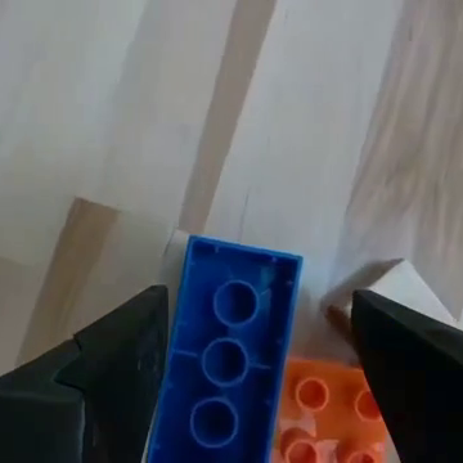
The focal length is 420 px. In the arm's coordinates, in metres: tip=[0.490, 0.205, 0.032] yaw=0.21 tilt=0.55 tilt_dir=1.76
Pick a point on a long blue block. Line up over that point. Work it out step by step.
Long blue block: at (217, 403)
Going straight down, the gripper lands at: (264, 306)
Error right in the picture ≈ -0.012 m
Error up in the picture ≈ -0.025 m
Picture right, in the arm's axes = (cos(yaw), sin(yaw)) = (cos(0.21), sin(0.21)) = (0.978, 0.208)
Picture up, in the arm's axes = (-sin(yaw), cos(yaw)) = (-0.208, 0.978)
Move = error right × picture right + error up × picture up = -0.012 × (0.978, 0.208) + (-0.025) × (-0.208, 0.978) = (-0.007, -0.027) m
Target = tip + move = (0.490, 0.205) + (-0.007, -0.027) = (0.483, 0.178) m
Length of the move = √((-0.007)² + (-0.027)²) = 0.028 m
Lined up before the move (within 0.02 m)? 0.028 ≥ 0.02, so no
